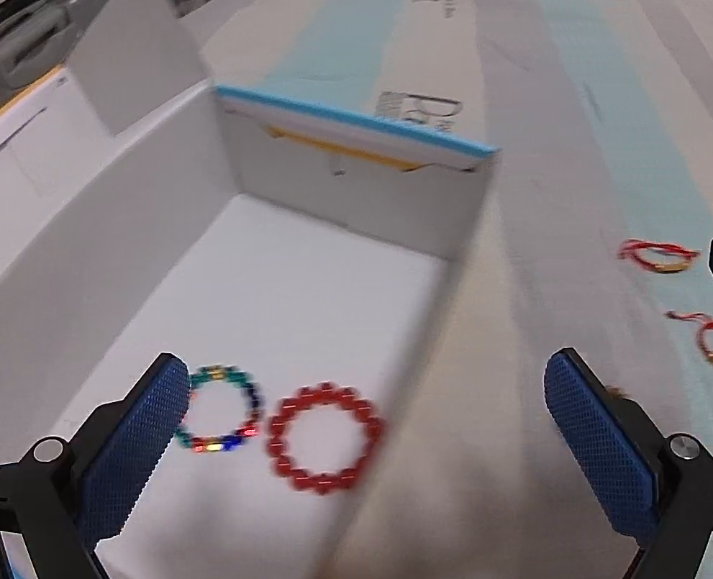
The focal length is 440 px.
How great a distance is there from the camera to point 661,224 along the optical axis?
1.281ft

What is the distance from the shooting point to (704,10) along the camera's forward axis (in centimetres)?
76.5

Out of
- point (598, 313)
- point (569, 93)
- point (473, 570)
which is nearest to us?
point (473, 570)

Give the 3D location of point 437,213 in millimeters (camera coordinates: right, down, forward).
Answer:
(60, -55, 318)

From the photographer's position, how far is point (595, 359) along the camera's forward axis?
304 millimetres

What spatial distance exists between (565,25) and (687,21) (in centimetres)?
46.0

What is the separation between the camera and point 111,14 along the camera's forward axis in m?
0.300

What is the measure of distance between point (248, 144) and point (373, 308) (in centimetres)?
17.1

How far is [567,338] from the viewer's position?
1.037 feet

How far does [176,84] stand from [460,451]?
364 mm

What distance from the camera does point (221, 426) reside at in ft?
0.909

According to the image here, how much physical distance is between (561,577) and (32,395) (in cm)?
37.2

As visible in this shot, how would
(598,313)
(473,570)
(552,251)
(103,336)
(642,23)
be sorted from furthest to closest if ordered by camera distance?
(642,23) > (552,251) > (598,313) > (103,336) > (473,570)

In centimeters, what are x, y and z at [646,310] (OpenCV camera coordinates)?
(25.2, 2.5, 32.7)

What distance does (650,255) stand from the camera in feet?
1.194

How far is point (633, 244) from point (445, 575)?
341mm

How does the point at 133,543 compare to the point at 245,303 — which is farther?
the point at 245,303

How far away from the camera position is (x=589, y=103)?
0.531m

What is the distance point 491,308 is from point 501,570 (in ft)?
0.642

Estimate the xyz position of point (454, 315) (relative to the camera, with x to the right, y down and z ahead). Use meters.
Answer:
(0.074, 0.020, 0.329)

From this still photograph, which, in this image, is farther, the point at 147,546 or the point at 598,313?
the point at 598,313

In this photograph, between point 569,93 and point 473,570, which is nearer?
point 473,570

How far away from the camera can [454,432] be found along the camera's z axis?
0.277 metres
